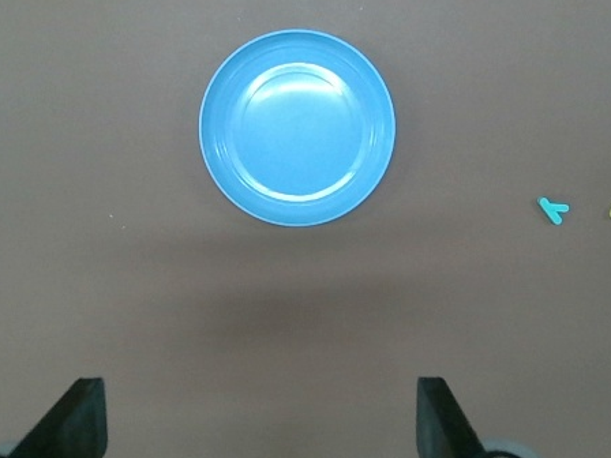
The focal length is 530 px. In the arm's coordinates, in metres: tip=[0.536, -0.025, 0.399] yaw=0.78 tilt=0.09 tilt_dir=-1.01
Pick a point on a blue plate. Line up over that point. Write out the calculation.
Blue plate: at (296, 108)
Where the gripper would land: (293, 183)
Gap right in the picture: about 0.005 m
Gap up in the picture: about 0.079 m
Picture right, in the arm's axes = (cos(yaw), sin(yaw)) = (cos(0.78), sin(0.78)) = (0.711, 0.703)
Picture up, in the arm's axes = (-sin(yaw), cos(yaw)) = (-0.703, 0.711)
Move = gap right * picture right + gap up * picture up = 0.005 * (0.711, 0.703) + 0.079 * (-0.703, 0.711) = (-0.052, 0.060) m
Goal = tip + move = (0.536, -0.025) + (-0.052, 0.060) = (0.484, 0.035) m
Length of the move = sqrt((-0.052)^2 + 0.060^2) = 0.079 m
Already lined up (within 0.02 m)? 0.079 >= 0.02, so no
